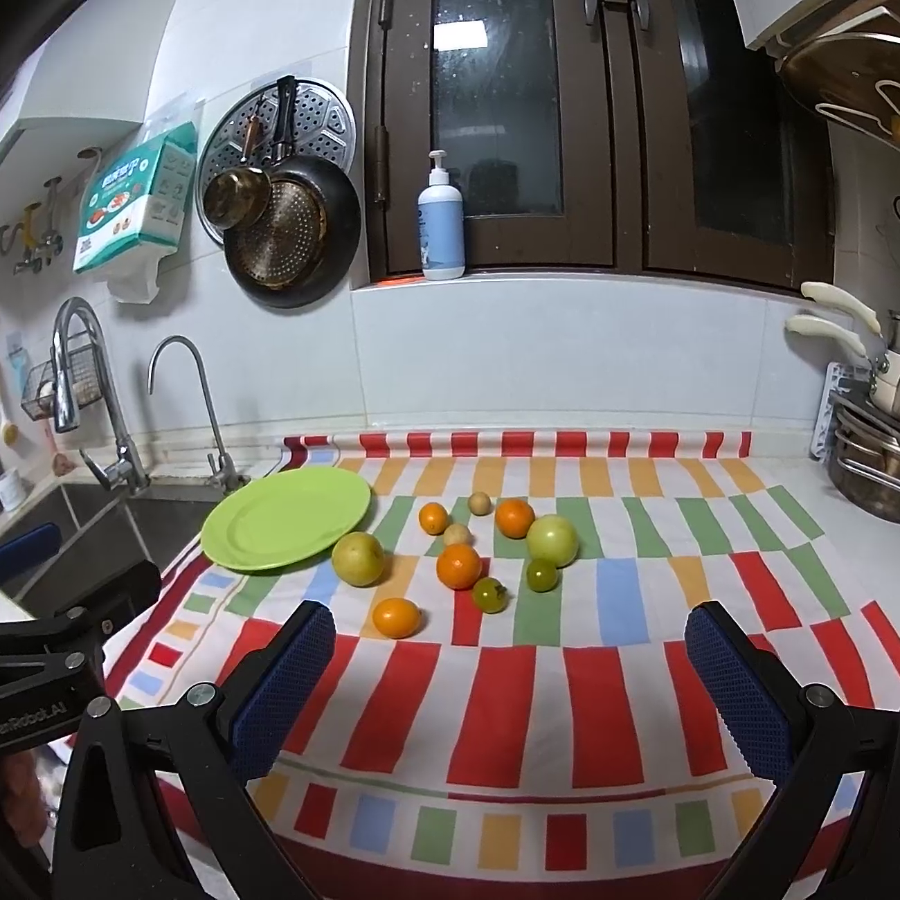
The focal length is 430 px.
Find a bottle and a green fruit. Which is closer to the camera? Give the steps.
Bottle: pixel (440, 204), depth ≈ 47.1 cm
Green fruit: pixel (552, 536), depth ≈ 38.2 cm
Comparison: 38.2 < 47.1
Answer: green fruit
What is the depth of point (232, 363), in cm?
57.7
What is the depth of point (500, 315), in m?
0.540
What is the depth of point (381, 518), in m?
0.475
